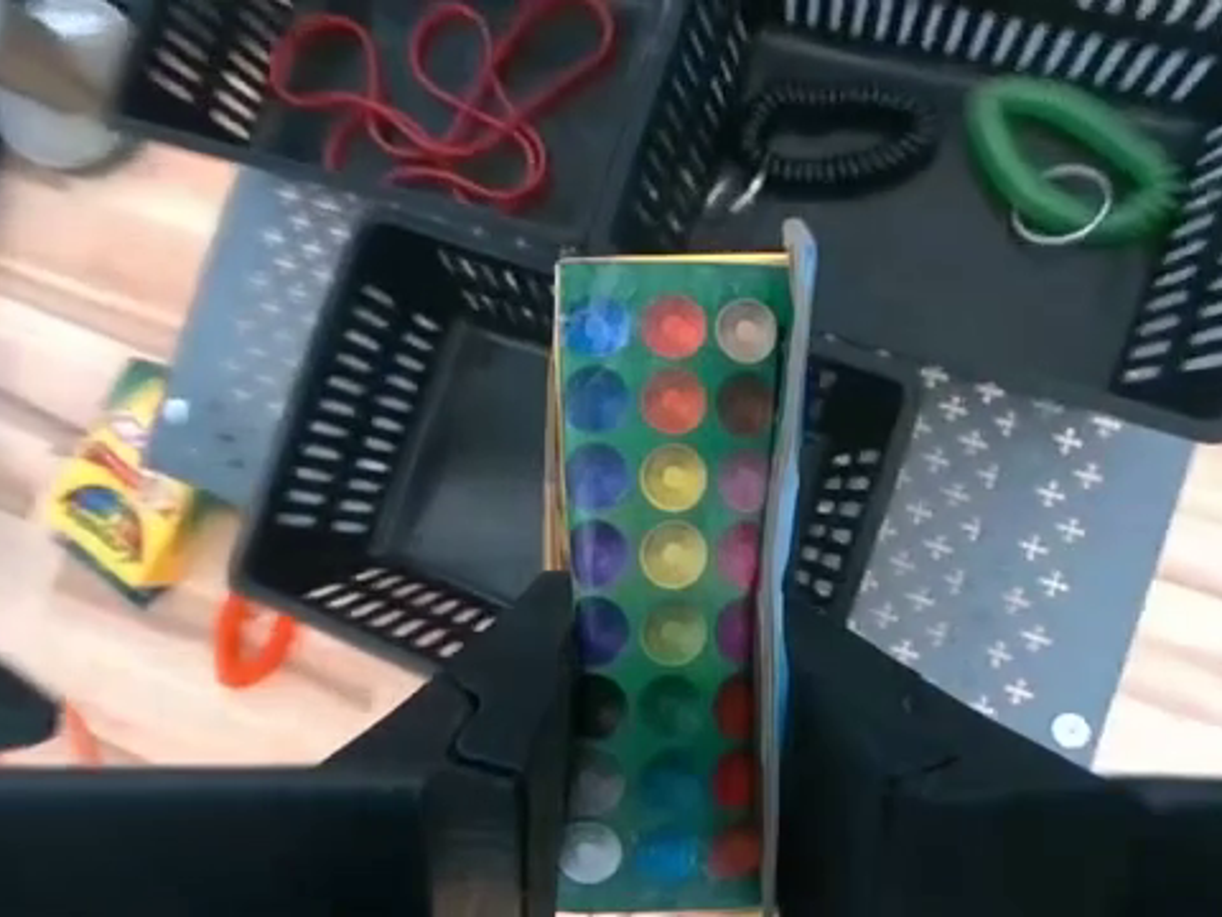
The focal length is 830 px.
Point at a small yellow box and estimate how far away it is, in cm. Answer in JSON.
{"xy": [123, 513], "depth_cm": 41.9}
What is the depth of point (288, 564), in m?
0.23
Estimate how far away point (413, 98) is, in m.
0.28
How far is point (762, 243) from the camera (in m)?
0.25
